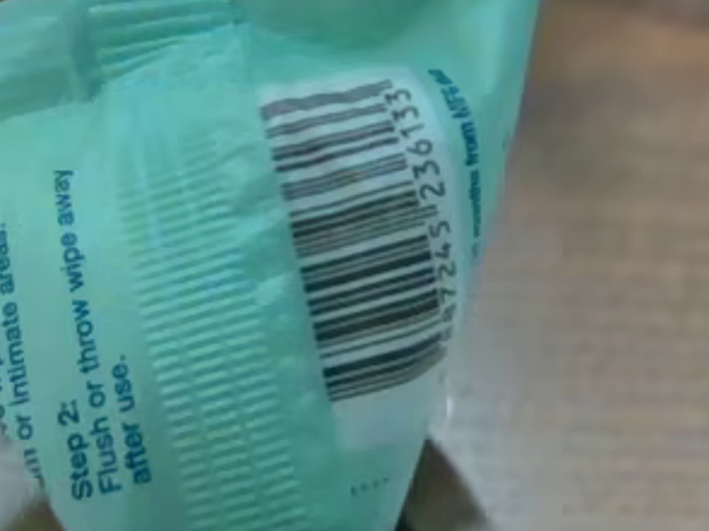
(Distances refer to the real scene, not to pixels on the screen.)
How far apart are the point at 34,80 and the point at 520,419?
88 millimetres

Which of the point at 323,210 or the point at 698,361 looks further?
the point at 698,361

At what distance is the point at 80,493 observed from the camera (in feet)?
0.20

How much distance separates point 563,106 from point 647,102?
0.01 m

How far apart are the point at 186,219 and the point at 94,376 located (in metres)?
0.01

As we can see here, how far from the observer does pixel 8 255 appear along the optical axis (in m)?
0.06

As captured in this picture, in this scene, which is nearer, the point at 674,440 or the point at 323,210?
the point at 323,210

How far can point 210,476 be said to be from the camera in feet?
0.20

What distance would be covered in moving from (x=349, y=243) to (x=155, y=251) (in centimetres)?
1.5

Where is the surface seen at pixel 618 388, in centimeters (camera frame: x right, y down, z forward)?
(3.9, 1.8, 12.5)

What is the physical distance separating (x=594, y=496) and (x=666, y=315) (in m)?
0.03

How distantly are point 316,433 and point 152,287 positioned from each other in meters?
0.02

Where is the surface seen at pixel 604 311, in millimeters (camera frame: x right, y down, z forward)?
(36, 6, 119)

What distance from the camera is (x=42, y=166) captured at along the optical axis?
0.202ft

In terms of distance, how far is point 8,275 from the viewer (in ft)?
0.20

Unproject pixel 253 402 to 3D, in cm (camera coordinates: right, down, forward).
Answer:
(-0.8, 1.1, 6.2)

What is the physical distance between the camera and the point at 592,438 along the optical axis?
0.13 meters

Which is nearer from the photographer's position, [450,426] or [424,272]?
[424,272]

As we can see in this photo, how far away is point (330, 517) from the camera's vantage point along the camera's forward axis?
2.60 inches

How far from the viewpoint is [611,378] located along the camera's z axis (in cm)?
12.4

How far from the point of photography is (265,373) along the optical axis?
6.2 cm
